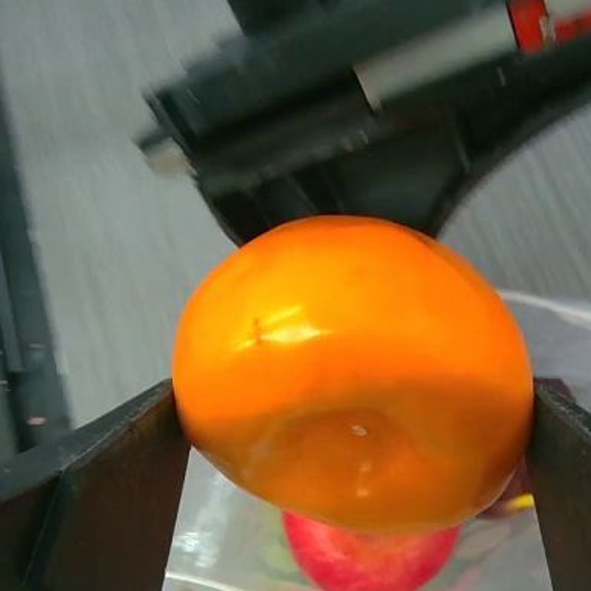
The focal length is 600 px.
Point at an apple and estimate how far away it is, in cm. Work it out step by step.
Position in the image: (368, 564)
Opposite edges: (292, 555), (442, 567)
Size in pixels = sqrt((442 - 292)^2 + (567 - 555)^2) = 150 px
Physical size: about 5.9 cm
Depth = focal length * physical size / size in pixels = 600 * 5.9 / 150 = 23.6 cm
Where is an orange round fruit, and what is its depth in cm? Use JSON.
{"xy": [355, 367], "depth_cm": 11.0}
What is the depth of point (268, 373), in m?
0.11
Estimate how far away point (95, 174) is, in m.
0.46
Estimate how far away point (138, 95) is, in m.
0.48
